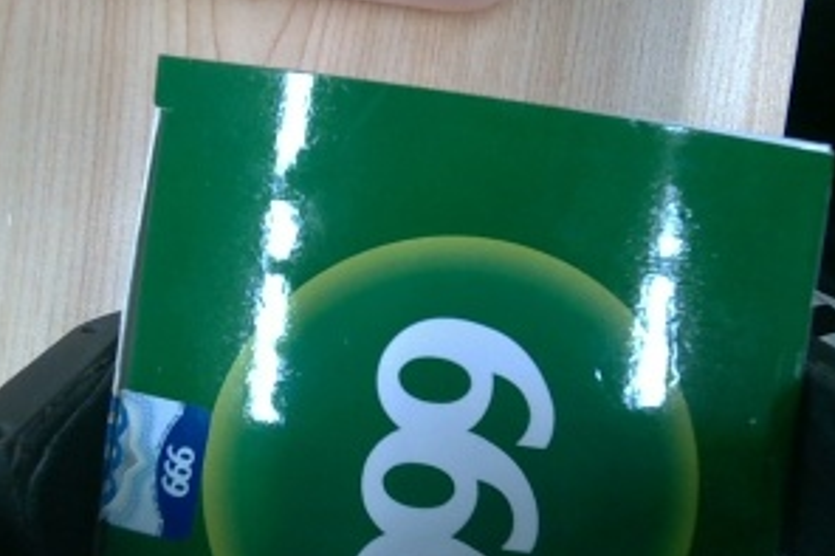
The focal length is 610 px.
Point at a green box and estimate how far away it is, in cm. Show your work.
Location: (466, 317)
Edge pixels: (122, 342), (787, 433)
Span in the image = √((787 - 122)² + (433 - 342)²) = 671 px
True span ≈ 7.9 cm
Depth = focal length · true span / span in the image = 610 · 7.9 / 671 = 7.2 cm
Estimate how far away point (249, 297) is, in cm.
7.1
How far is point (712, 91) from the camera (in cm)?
14.0
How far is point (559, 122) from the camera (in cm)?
6.9
